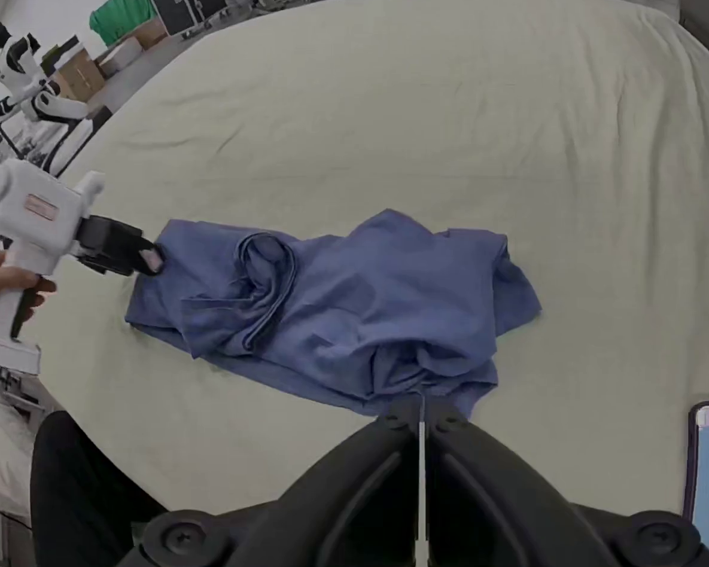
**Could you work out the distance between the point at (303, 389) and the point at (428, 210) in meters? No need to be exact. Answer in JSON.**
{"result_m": 0.22}

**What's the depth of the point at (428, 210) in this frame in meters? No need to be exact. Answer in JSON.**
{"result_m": 0.35}

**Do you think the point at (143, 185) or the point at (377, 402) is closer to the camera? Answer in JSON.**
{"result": "point at (377, 402)"}

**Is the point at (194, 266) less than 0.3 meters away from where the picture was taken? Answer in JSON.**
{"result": false}

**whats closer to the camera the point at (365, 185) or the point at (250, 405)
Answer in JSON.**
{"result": "point at (250, 405)"}

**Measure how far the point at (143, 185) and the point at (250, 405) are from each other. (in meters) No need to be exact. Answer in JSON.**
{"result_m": 0.52}

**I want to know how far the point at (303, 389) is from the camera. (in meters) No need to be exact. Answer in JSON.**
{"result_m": 0.29}

